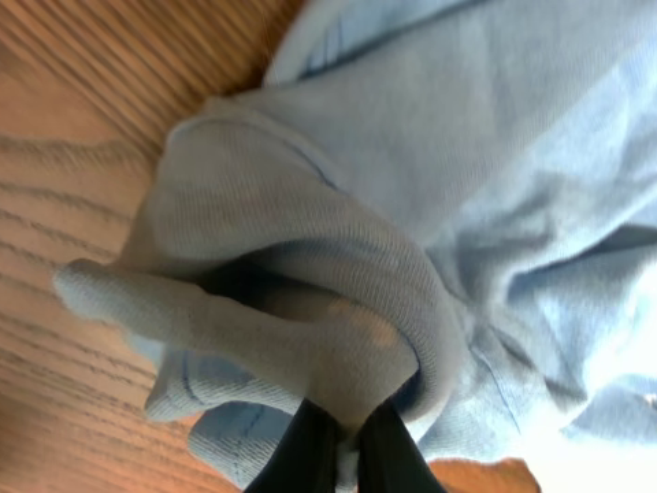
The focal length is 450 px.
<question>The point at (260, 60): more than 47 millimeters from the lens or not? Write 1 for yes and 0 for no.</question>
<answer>1</answer>
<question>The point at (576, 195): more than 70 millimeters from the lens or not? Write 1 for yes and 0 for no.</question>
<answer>1</answer>
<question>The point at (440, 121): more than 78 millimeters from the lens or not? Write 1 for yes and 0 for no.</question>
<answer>1</answer>
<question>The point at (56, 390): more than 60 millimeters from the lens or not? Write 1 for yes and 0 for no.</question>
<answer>1</answer>
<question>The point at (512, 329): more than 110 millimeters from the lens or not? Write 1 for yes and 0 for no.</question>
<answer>1</answer>
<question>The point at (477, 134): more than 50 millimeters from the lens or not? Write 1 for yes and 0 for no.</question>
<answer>1</answer>
